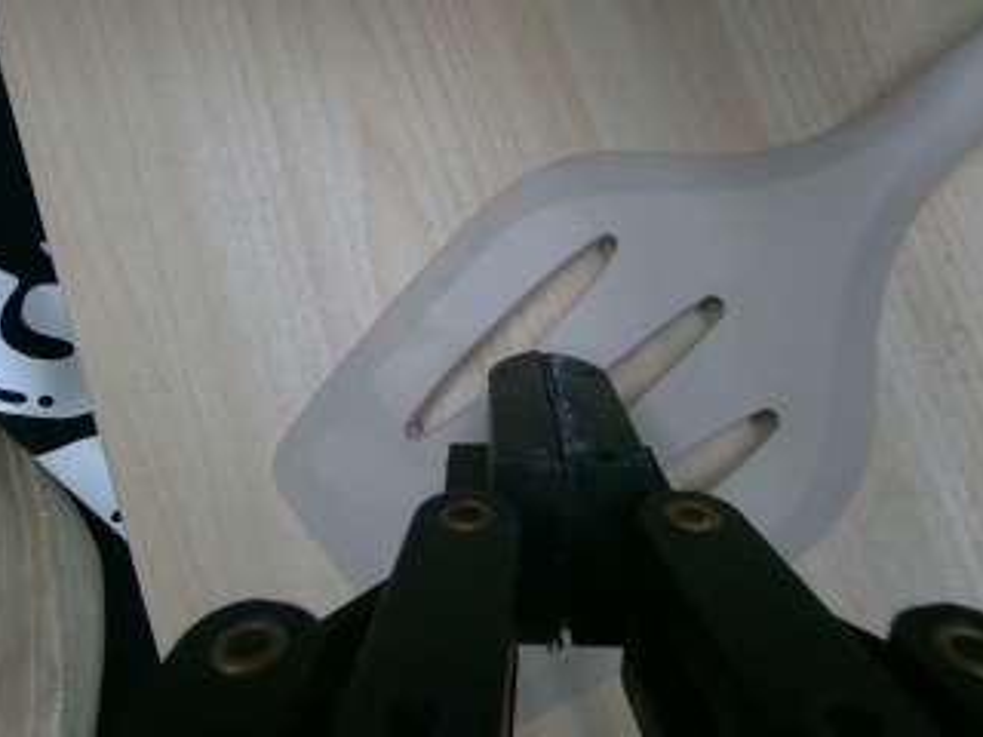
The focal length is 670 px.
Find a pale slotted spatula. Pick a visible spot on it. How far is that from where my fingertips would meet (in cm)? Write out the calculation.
Where the fingertips would meet: pixel (537, 406), depth ≈ 11.2 cm
Pale slotted spatula: pixel (692, 244), depth ≈ 11.5 cm
Forward = object depth − fingertip depth = 11.5 − 11.2 = 0.3 cm
Right of the fingertips ≈ 2.7 cm
Down from the fingertips ≈ -2.8 cm
Distance = √(forward² + right² + down²) = √(0.3² + 2.7² + (-2.8)²) = 3.9 cm
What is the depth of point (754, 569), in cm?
6.1
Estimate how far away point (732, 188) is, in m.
0.112
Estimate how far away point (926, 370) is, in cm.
11.0
